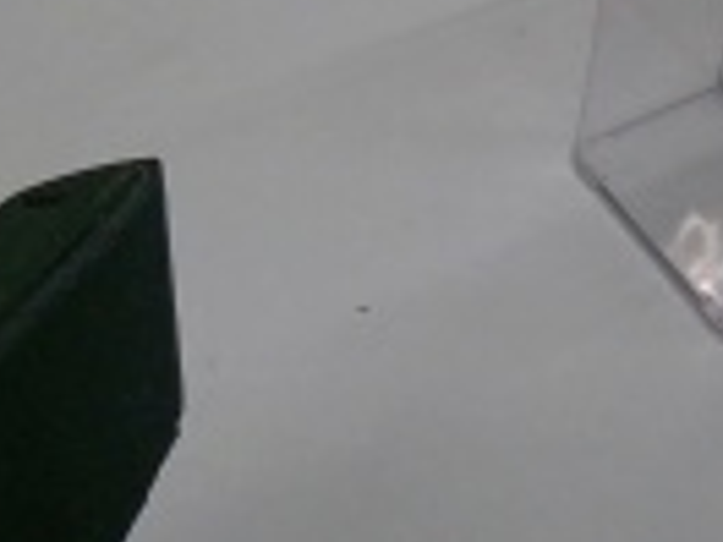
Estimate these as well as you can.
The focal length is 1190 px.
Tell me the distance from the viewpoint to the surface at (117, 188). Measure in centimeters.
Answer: 9.6 centimeters
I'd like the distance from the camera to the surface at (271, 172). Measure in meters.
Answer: 0.244 meters
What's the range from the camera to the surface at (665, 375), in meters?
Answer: 0.213 meters
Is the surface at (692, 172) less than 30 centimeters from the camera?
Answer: yep
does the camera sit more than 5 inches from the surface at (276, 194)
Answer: yep
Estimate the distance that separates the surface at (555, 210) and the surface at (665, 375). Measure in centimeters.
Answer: 4.3 centimeters
